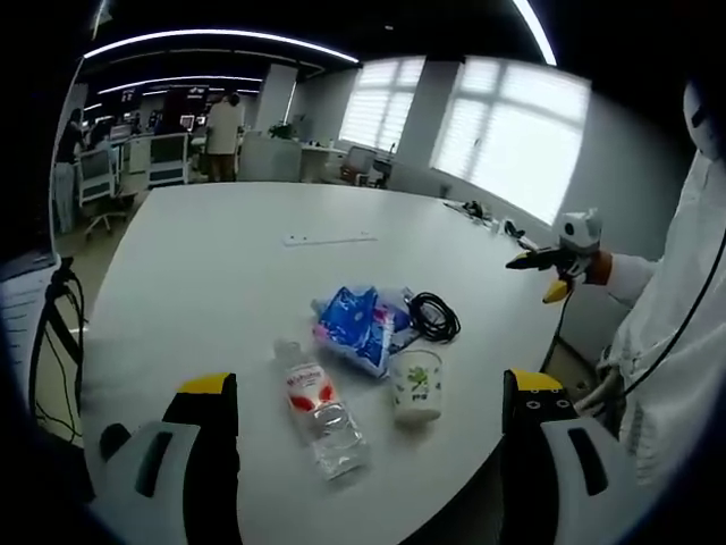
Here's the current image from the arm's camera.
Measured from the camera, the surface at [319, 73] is 4.48 metres away.
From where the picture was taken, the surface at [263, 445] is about 0.18 metres away.
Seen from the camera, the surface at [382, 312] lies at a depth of 0.40 metres.
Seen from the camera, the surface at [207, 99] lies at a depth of 1.94 metres.
